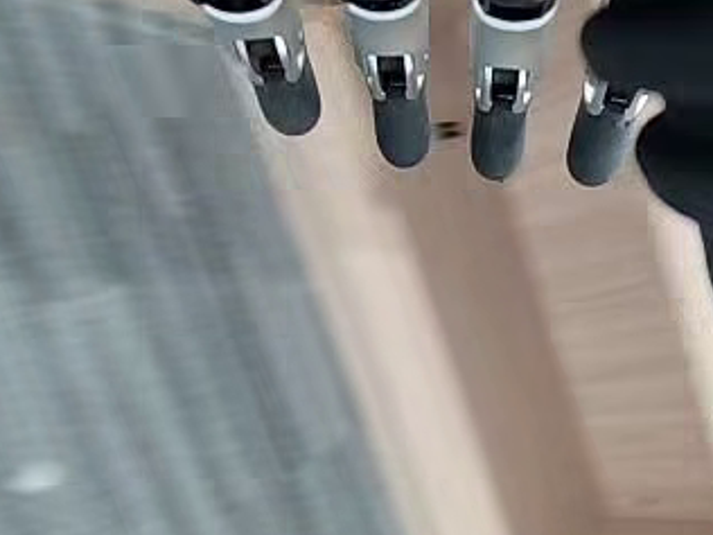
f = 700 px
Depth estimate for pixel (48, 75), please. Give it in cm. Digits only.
69.1
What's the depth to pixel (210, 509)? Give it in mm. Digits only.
690
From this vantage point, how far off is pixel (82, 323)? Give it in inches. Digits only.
25.9
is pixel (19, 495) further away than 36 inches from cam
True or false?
False.
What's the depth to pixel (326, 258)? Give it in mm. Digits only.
784
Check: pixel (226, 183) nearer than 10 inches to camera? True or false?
False.
